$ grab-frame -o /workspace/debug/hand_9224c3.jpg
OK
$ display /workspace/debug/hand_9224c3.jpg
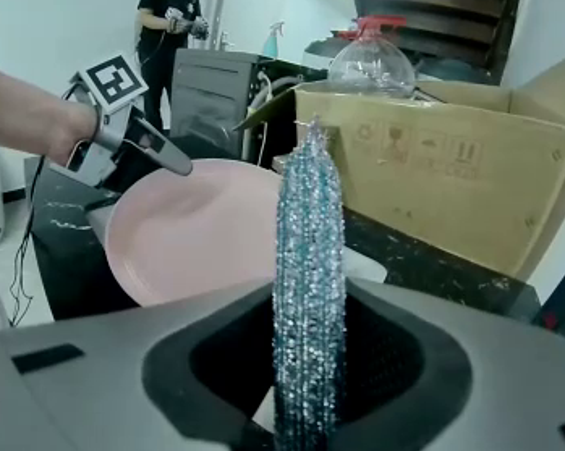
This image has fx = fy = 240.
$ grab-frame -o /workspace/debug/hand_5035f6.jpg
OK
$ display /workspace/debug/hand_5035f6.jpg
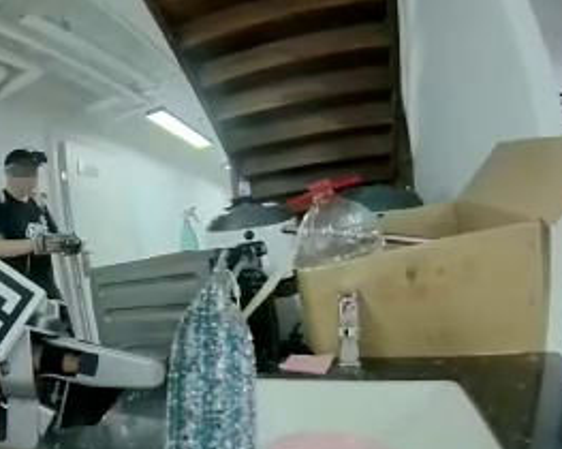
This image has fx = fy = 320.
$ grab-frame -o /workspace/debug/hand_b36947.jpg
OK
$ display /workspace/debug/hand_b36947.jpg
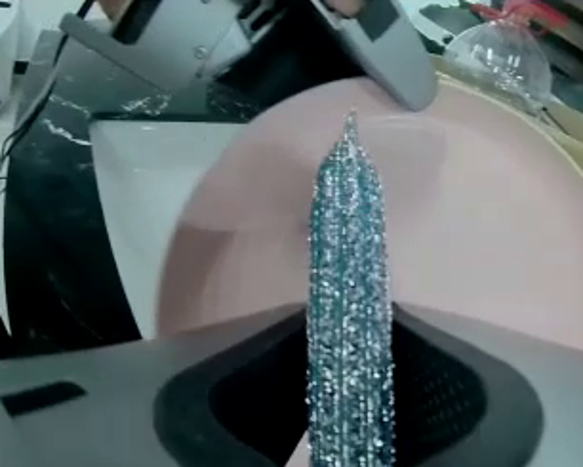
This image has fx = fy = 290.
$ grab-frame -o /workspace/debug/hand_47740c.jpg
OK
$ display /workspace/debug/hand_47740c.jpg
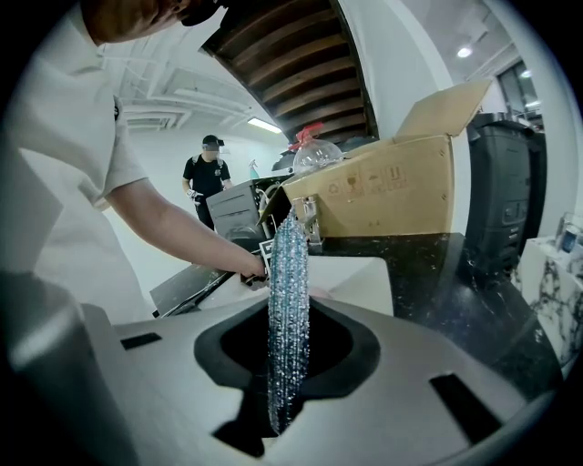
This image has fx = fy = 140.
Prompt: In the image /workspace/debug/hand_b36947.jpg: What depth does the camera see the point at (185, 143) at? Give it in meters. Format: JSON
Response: {"estimate_m": 0.388}

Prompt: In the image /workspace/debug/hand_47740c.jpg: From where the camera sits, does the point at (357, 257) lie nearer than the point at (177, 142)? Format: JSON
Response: {"estimate": true}

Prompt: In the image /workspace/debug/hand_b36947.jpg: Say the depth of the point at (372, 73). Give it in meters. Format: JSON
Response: {"estimate_m": 0.123}

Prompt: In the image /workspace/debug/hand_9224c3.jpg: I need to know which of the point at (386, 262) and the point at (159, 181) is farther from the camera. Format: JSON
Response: {"estimate": "point at (386, 262)"}

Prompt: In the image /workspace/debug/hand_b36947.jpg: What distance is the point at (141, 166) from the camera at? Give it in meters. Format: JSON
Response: {"estimate_m": 0.329}

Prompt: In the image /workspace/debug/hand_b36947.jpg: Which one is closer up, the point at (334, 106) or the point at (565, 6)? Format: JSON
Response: {"estimate": "point at (334, 106)"}

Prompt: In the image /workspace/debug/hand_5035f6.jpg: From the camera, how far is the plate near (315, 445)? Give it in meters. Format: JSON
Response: {"estimate_m": 0.386}

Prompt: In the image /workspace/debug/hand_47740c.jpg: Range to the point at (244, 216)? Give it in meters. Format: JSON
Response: {"estimate_m": 0.844}

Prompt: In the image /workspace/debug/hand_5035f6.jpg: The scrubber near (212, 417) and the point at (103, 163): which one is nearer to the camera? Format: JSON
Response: {"estimate": "scrubber near (212, 417)"}

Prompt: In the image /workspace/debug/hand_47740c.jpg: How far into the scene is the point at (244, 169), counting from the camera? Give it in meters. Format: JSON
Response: {"estimate_m": 2.862}

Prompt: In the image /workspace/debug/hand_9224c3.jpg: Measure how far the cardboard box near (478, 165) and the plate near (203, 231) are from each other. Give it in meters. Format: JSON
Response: {"estimate_m": 0.432}

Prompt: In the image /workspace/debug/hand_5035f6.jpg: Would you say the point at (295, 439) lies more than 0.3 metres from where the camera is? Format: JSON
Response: {"estimate": true}

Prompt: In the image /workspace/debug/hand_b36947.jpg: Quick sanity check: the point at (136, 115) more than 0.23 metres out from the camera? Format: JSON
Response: {"estimate": true}

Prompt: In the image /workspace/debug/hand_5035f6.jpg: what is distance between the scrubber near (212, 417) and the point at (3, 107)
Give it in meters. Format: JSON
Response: {"estimate_m": 2.920}

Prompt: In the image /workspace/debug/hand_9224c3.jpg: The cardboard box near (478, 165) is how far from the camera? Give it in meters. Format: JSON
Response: {"estimate_m": 0.309}

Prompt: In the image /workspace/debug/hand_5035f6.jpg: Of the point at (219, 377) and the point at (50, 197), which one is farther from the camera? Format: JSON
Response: {"estimate": "point at (50, 197)"}

